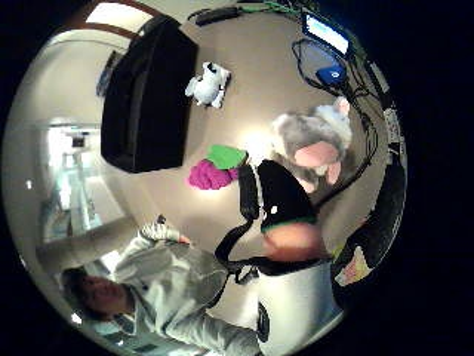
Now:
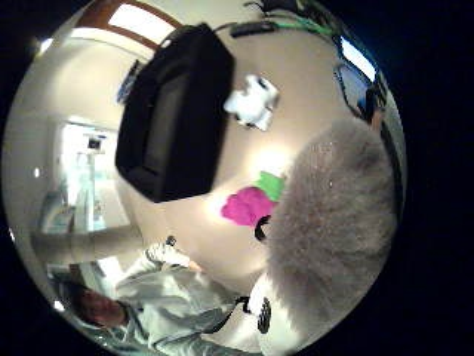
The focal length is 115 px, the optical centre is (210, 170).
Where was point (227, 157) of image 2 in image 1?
[191, 135]
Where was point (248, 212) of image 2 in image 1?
[208, 179]
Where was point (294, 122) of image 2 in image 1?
[243, 98]
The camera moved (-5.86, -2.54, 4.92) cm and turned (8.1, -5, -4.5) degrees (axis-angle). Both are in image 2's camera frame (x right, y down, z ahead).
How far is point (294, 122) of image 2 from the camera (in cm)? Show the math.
In image 1: (243, 98)
Lens distortion: too large to triangulate
Depth ≈ 18.1 cm
